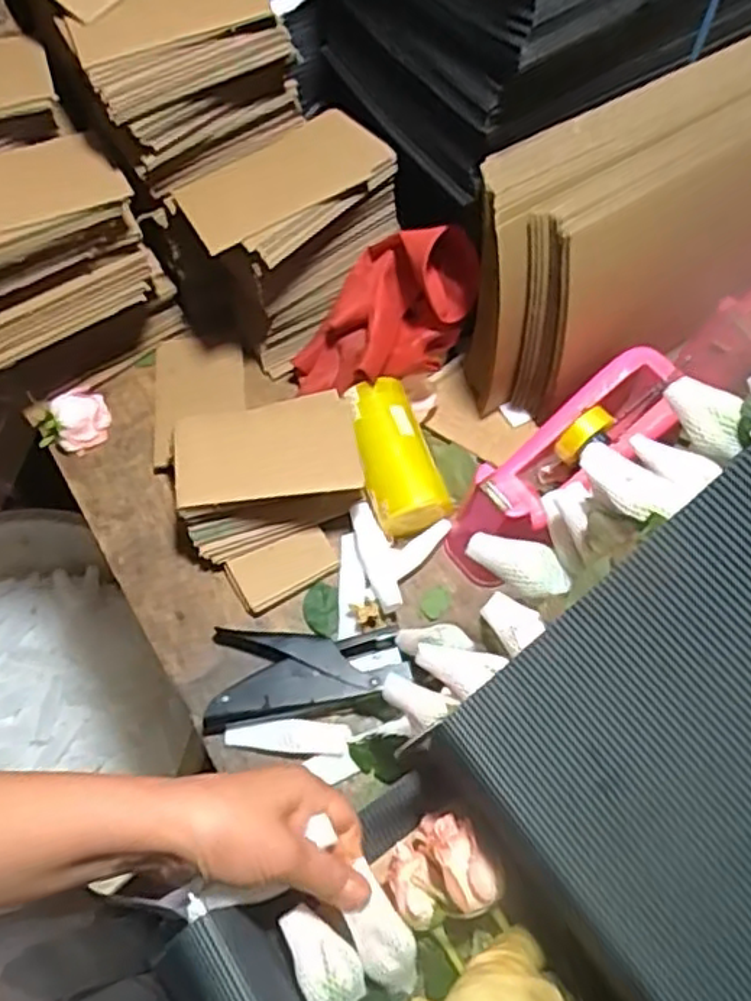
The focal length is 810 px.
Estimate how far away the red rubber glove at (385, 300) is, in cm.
66.6
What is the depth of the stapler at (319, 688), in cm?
60.2
